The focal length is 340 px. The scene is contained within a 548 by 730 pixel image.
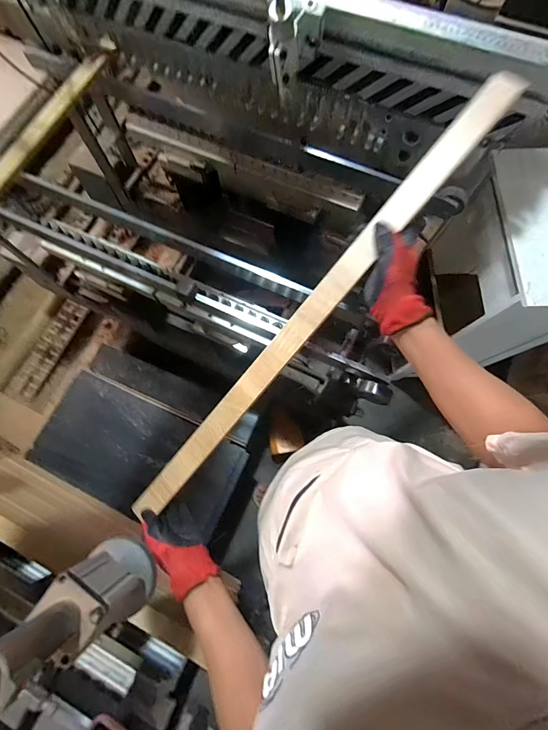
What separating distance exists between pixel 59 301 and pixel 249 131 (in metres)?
1.085

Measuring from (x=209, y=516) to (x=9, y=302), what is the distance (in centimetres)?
133.5

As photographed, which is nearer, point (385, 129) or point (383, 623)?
point (383, 623)

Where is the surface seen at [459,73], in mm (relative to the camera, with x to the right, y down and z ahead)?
(290, -460, 539)

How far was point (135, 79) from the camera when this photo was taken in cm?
81.5

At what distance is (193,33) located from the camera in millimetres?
652

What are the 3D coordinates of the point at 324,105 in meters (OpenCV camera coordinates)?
(0.105, -0.549, 0.716)

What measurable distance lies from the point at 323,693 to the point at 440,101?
79.7cm

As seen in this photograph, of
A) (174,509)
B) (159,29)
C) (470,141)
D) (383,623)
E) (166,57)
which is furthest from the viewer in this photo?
(166,57)

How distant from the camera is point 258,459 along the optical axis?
53.96 inches

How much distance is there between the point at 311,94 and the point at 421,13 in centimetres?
24.3

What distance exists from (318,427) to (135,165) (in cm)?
115.8

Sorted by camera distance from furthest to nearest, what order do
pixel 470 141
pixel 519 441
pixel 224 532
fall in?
pixel 224 532
pixel 470 141
pixel 519 441

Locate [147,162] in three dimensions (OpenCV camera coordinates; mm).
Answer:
(-548, -879, 1450)

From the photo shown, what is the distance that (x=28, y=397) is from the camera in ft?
4.452

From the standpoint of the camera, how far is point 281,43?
20.94 inches

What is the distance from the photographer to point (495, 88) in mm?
445

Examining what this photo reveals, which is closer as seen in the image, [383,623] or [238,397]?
[383,623]

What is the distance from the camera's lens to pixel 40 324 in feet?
4.669

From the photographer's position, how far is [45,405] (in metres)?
1.354

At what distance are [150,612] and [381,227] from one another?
0.832 meters

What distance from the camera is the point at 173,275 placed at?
0.783 metres

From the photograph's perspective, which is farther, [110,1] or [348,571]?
[110,1]
